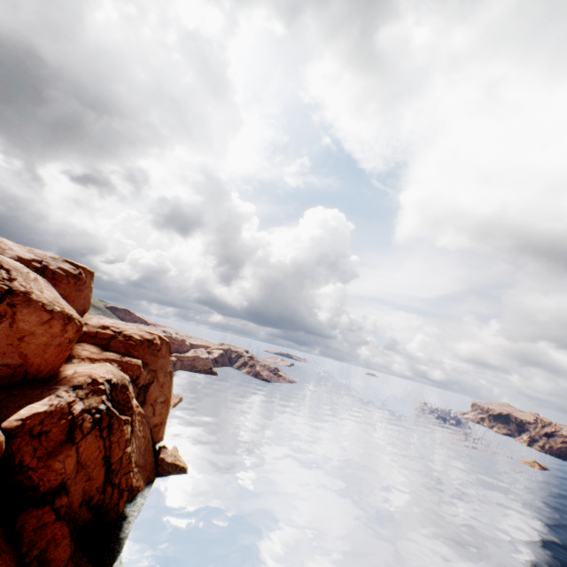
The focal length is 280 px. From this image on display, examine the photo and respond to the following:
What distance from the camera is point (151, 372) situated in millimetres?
51719

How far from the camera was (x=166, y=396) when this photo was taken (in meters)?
55.3

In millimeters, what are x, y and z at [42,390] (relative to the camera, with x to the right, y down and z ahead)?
(-24709, 10926, 29016)

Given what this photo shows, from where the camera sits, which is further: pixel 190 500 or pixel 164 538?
pixel 190 500

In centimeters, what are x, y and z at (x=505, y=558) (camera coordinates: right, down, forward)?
(3491, 4327, 4459)

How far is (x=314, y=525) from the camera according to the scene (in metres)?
41.1

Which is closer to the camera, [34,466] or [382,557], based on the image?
[34,466]

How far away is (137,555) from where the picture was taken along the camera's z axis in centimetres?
2942

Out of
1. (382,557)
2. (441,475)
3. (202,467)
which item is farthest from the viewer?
(441,475)

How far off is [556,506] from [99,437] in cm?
10596

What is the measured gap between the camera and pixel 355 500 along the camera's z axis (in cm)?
5069

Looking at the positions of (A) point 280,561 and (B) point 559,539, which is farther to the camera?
(B) point 559,539

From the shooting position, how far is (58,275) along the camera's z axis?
124 feet

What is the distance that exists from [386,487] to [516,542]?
71.5 feet

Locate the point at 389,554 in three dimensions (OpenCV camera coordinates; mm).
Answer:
(14599, 37322, 39094)

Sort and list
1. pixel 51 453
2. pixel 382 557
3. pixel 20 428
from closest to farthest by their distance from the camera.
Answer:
pixel 20 428 → pixel 51 453 → pixel 382 557

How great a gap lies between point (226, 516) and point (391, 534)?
25712 millimetres

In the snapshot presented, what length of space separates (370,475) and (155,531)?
47602 mm

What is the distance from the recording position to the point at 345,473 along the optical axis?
6084 centimetres

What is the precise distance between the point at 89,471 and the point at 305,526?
98.0 feet

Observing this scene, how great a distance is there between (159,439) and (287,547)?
101ft

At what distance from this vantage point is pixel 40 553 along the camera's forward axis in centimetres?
2280

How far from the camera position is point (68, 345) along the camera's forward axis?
33781 mm
